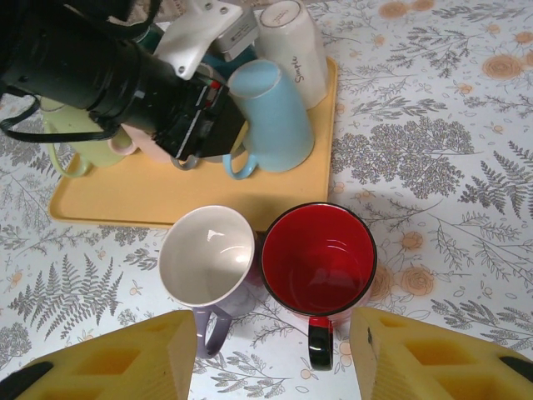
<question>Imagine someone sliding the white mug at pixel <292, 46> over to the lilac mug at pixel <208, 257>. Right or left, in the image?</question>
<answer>Left</answer>
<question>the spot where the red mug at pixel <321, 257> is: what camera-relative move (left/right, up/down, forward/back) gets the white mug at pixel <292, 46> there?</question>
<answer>26 millimetres to the right, 221 millimetres down, 25 millimetres back</answer>
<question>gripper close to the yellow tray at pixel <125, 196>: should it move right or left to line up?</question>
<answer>Left</answer>
